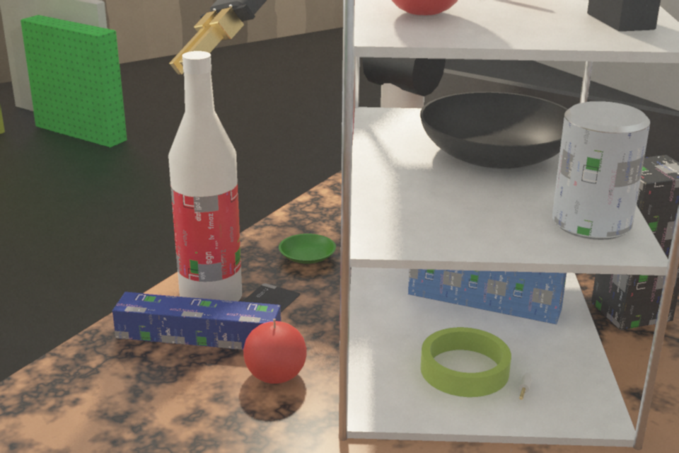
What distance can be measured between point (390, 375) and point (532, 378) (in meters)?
0.15

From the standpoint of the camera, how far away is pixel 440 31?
772mm

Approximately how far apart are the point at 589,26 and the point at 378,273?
0.48 m

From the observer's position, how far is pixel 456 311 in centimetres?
109.7

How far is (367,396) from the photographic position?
0.95 m

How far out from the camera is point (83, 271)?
2608mm

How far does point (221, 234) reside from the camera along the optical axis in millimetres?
1071

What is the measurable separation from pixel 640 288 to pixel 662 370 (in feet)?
0.33

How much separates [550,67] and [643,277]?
3.49 m

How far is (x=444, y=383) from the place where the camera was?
952 millimetres

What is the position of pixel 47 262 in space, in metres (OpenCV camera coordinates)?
(-0.833, 0.104, 2.650)

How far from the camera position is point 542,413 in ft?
3.04

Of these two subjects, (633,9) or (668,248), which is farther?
(668,248)

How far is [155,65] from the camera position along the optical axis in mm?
4356

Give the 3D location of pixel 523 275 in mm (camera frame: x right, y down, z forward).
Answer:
(210, 56, 1062)

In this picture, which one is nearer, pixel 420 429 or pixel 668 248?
pixel 420 429
